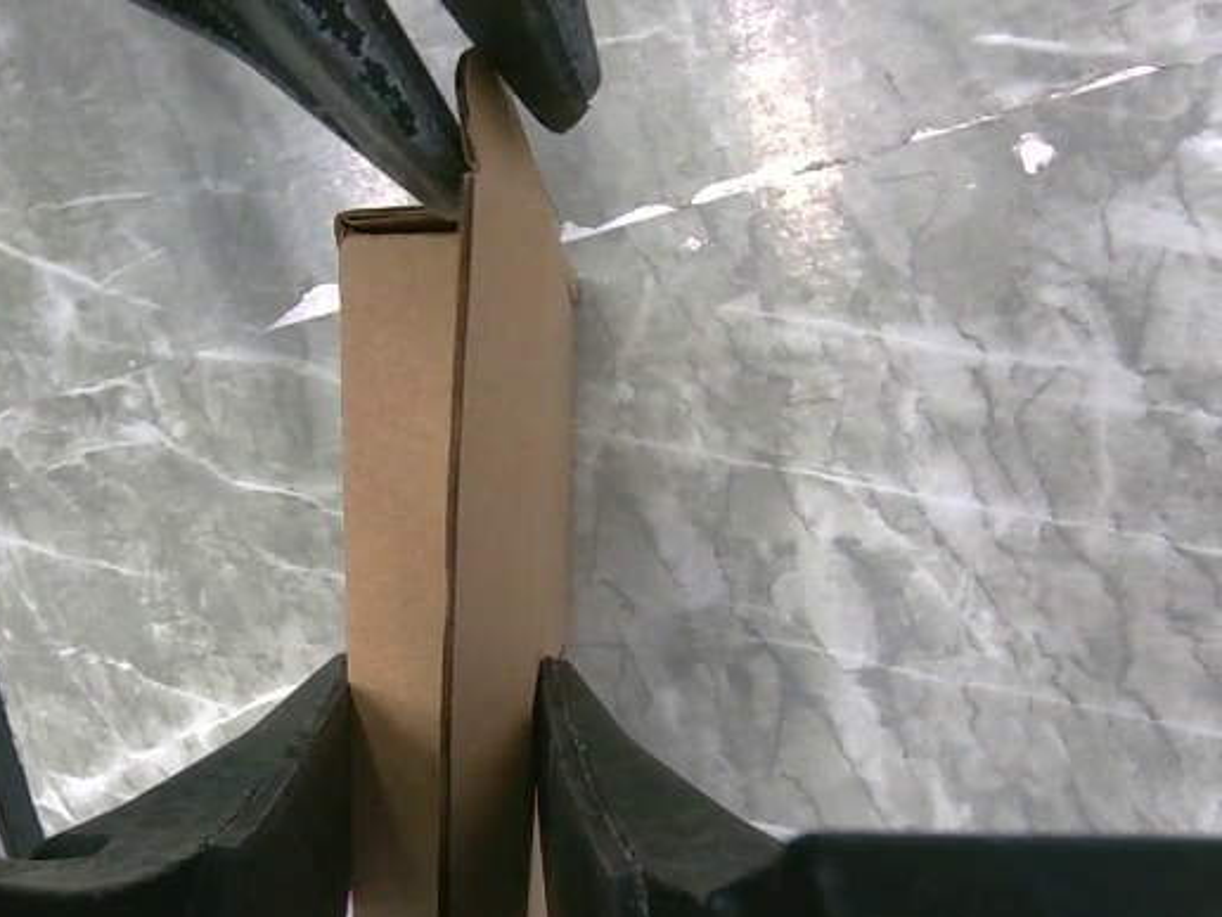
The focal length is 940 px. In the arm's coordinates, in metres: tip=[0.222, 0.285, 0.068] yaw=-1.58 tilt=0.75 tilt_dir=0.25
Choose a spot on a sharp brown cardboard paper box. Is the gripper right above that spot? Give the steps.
Sharp brown cardboard paper box: at (455, 306)
Going straight down, the gripper lands at: (448, 678)
Offset right in the image ≈ 0.010 m
Offset up in the image ≈ 0.054 m
Image right, in the arm's axes = (cos(yaw), sin(yaw)) = (cos(-1.58), sin(-1.58)) = (-0.009, -1.000)
Image up, in the arm's axes = (-sin(yaw), cos(yaw)) = (1.000, -0.009)
Move = offset right × image right + offset up × image up = 0.010 × (-0.009, -1.000) + 0.054 × (1.000, -0.009) = (0.054, -0.010) m
Target = tip + move = (0.222, 0.285) + (0.054, -0.010) = (0.276, 0.275) m
Length of the move = √(0.054² + (-0.010)²) = 0.055 m
Lined up (within 0.02 m)? 0.055 ≥ 0.02, so no
